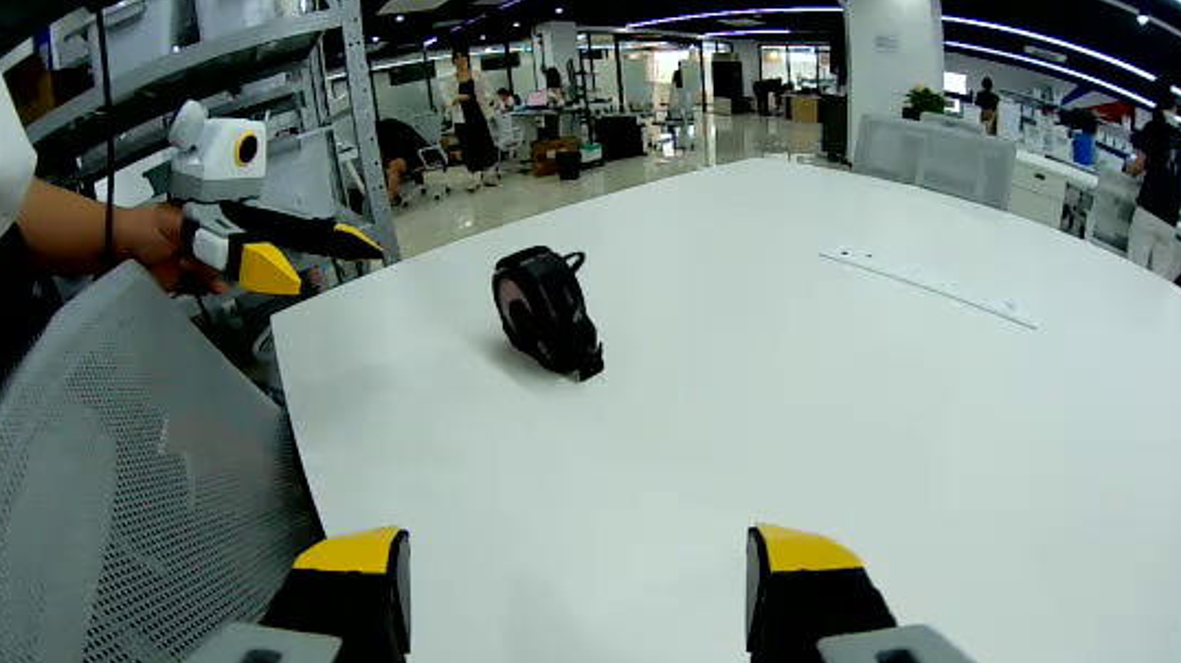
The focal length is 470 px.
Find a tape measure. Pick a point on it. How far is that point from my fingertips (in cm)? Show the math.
Where the fingertips would meet: pixel (594, 527), depth: about 12.5 cm
Tape measure: pixel (541, 308), depth: about 33.6 cm
Forward = object depth - fingertip depth = 33.6 - 12.5 = 21.1 cm
Right of the fingertips: about -3.2 cm
Down from the fingertips: about -6.6 cm
Straight-line distance = sqrt(forward^2 + right^2 + down^2) = sqrt(21.1^2 + (-3.2)^2 + (-6.6)^2) = 22.3 cm
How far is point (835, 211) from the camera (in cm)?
67.7
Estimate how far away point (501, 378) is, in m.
0.359
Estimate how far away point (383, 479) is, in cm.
26.6
